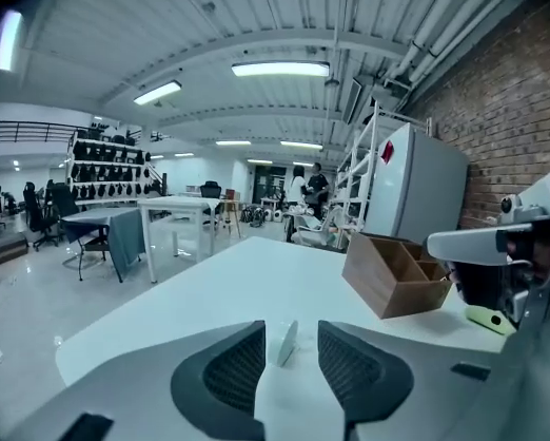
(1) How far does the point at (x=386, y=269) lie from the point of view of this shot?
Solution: 21.4 cm.
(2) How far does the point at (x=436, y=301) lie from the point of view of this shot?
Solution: 20.2 cm.
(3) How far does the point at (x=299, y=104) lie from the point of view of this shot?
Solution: 296.2 cm.
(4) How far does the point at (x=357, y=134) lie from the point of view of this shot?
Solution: 225.9 cm.
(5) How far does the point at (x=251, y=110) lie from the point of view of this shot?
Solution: 330.4 cm.
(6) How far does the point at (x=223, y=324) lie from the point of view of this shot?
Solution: 18.6 cm.
